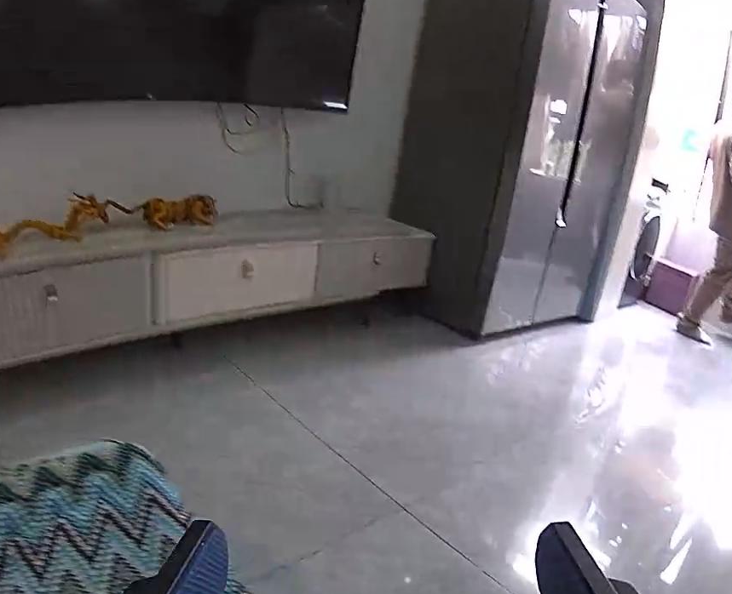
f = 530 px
quick q: the spot at [16, 314] under 2 meters from the cam?

Yes.

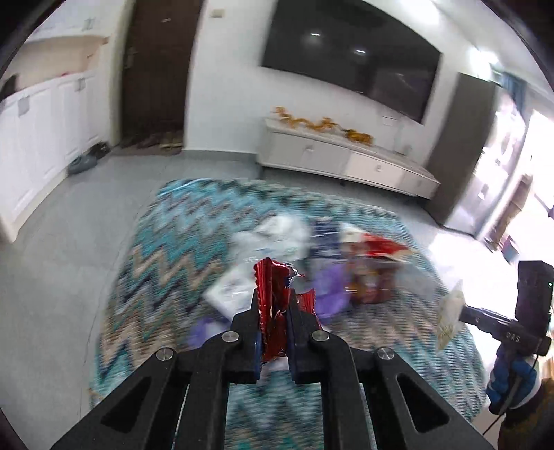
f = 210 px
quick q: the spot at [275, 412] under 0.3 meters from the cam?

Yes.

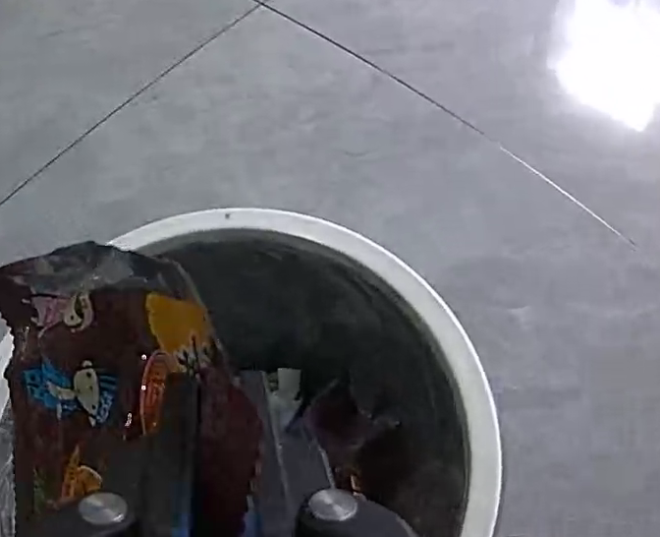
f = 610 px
quick q: the spot at [103, 423] under 0.2 meters from the cam?

Yes.

